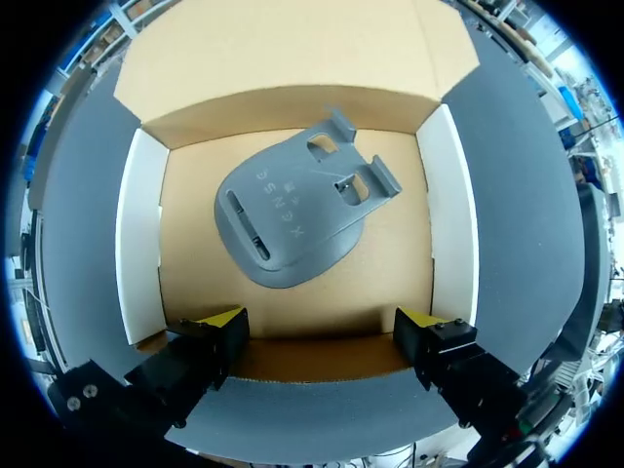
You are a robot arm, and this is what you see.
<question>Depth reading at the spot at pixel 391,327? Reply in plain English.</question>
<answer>Around 128 mm.</answer>
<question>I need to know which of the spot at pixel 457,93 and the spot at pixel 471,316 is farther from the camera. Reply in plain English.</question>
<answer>Looks like the spot at pixel 457,93.</answer>
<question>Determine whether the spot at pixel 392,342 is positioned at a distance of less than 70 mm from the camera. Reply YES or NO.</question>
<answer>NO</answer>
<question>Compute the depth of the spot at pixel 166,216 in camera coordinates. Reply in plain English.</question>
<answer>It's about 130 mm away.</answer>
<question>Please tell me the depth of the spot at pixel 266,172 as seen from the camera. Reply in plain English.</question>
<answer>Close to 113 mm.</answer>
